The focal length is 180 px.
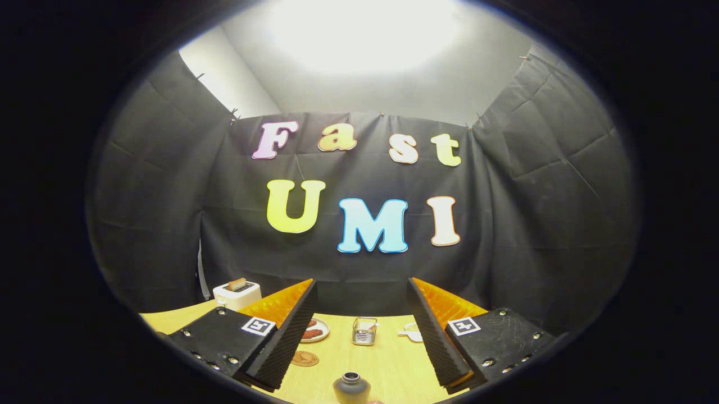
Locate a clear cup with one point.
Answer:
(364, 331)

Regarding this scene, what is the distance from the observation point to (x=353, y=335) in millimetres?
448

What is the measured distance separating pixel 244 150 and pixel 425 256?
1299 mm

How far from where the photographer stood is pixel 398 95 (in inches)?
74.24

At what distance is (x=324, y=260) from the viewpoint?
799 mm

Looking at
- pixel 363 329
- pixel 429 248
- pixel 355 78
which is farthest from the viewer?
pixel 355 78

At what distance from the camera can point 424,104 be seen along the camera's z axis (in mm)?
1908

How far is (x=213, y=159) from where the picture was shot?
931mm

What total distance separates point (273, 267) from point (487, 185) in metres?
1.223

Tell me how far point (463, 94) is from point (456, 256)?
2.200m

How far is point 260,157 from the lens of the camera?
954 mm

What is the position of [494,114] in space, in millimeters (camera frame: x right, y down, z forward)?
(771, -652, 739)

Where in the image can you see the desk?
(387, 365)

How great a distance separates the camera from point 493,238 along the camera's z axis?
739 mm

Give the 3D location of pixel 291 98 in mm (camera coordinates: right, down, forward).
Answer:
(-1136, -1965, 2165)

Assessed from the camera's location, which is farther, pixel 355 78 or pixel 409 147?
pixel 355 78

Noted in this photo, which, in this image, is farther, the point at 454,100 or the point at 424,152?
the point at 454,100

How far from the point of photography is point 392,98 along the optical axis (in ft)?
6.415

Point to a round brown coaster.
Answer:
[305,358]

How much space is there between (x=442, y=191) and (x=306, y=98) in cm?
253.1

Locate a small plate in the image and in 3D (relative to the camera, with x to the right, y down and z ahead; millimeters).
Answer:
(314, 330), at (-175, 484, 491)

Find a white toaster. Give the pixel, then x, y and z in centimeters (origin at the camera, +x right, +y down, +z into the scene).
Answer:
(237, 294), at (-44.1, 33.6, 45.4)

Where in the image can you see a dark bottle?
(351, 388)
